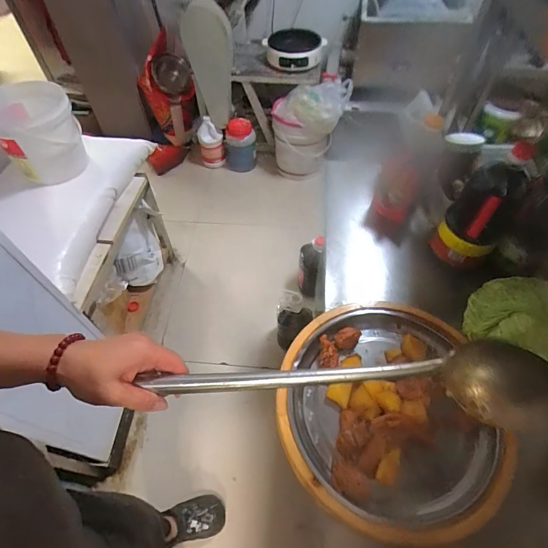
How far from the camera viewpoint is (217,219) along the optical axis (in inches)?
83.44

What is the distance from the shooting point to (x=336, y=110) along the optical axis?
1.824 metres

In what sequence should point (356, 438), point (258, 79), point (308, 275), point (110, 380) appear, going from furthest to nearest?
point (258, 79)
point (308, 275)
point (356, 438)
point (110, 380)

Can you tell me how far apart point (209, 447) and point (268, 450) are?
23.5cm

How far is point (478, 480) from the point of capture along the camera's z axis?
1.676 ft

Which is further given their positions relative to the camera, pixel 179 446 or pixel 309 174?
pixel 309 174

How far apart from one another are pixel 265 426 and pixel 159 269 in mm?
919

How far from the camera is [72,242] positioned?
110.6 cm

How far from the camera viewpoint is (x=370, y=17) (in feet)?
5.323

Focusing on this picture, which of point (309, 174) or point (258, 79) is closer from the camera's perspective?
point (258, 79)

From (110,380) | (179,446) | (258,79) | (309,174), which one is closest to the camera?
(110,380)

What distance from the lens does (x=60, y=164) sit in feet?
4.260

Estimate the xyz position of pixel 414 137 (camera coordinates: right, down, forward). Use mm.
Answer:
(318, -310, 792)

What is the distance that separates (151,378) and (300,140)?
73.73 inches

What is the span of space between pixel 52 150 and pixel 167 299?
35.21 inches

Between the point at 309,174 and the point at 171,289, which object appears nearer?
the point at 171,289

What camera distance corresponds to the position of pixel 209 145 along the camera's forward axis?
238.1cm

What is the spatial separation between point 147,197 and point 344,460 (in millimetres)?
1396

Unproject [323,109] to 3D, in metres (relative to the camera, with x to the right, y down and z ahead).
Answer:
(0.254, -0.853, 1.809)

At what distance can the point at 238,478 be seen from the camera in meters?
1.302

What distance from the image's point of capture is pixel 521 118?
1926mm

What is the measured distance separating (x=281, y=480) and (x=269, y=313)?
2.827 ft

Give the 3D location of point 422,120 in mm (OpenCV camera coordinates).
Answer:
(324, -336, 762)
